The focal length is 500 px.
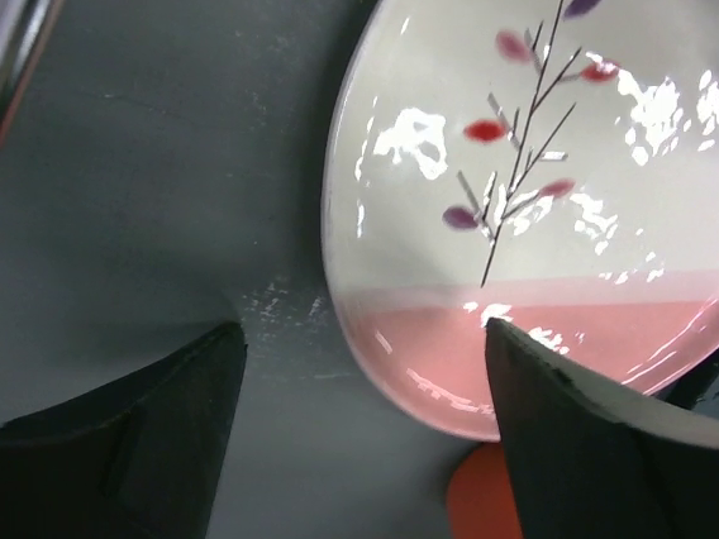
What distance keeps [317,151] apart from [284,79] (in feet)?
0.067

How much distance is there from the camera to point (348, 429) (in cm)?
18.5

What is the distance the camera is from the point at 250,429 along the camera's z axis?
0.554 ft

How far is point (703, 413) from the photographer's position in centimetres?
26.6

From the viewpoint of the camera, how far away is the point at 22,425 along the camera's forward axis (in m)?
0.075

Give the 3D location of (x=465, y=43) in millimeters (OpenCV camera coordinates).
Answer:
(28, -59, 128)

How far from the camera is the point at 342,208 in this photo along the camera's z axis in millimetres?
135

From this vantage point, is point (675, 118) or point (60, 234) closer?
point (60, 234)

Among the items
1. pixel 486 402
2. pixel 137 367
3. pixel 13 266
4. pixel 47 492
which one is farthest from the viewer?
pixel 486 402

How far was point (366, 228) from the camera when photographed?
0.141m

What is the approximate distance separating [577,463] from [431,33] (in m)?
0.102

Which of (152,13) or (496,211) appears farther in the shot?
(496,211)

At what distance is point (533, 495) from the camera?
0.346ft

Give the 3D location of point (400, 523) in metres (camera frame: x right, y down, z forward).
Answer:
(0.019, 0.114, 0.221)

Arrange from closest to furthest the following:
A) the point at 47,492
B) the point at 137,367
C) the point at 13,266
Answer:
the point at 47,492 < the point at 13,266 < the point at 137,367

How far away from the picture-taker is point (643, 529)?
0.064 metres

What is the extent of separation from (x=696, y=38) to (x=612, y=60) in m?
0.032

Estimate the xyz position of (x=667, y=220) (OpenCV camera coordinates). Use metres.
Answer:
(0.115, -0.018, 0.183)

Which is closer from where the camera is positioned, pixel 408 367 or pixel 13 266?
pixel 13 266

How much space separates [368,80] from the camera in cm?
12.2

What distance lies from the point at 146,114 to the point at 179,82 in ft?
0.036

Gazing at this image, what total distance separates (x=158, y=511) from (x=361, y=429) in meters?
0.104
